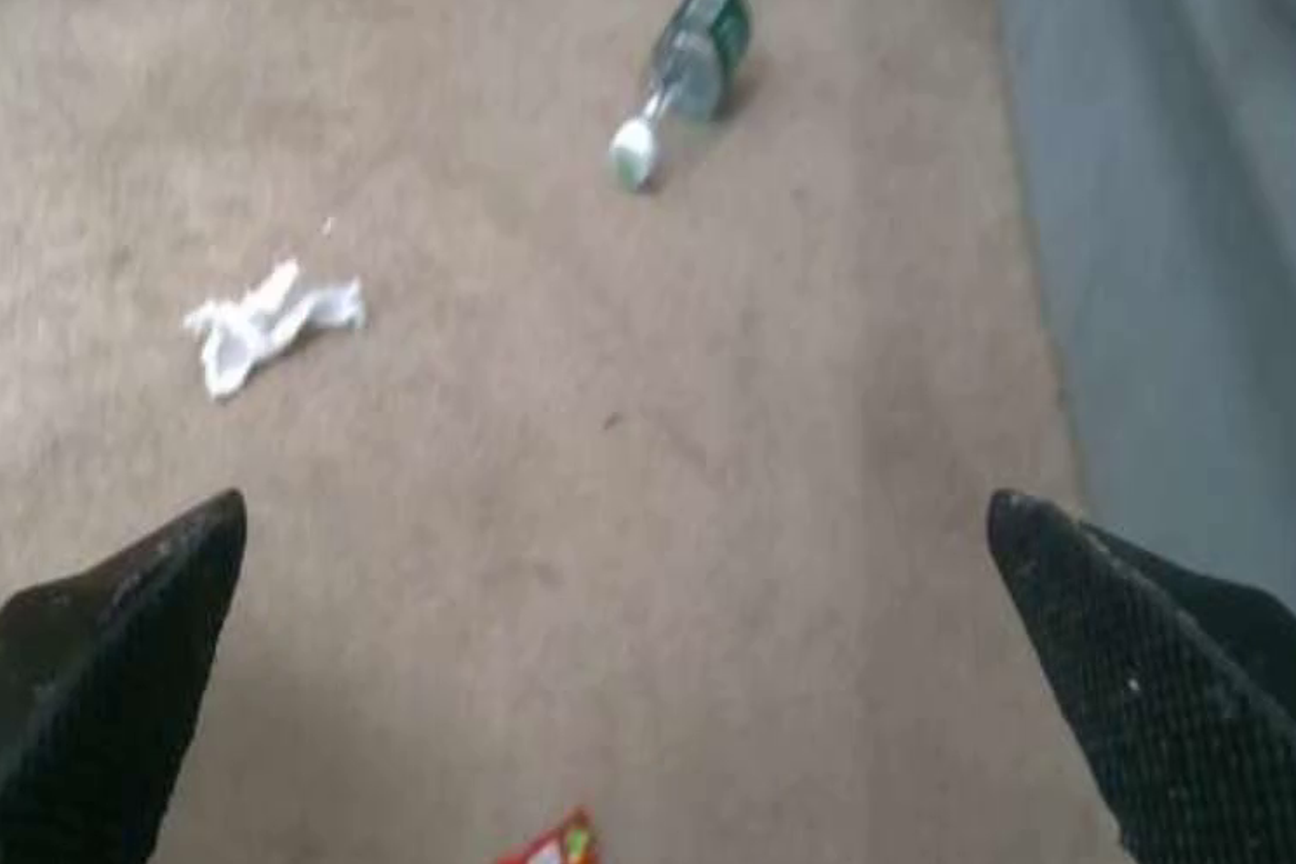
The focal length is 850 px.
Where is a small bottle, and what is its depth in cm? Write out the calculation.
Location: (705, 42)
Endpoints: (649, 70), (722, 103)
Span in the image = √((722 - 649)² + (103 - 70)²) = 80 px
Actual span ≈ 6.0 cm
Depth = focal length · actual span / span in the image = 850 · 6.0 / 80 = 63.8 cm
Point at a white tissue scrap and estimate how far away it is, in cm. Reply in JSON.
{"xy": [253, 329], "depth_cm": 53.1}
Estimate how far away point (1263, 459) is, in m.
0.313
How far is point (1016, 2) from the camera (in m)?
0.656
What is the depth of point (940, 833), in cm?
35.9
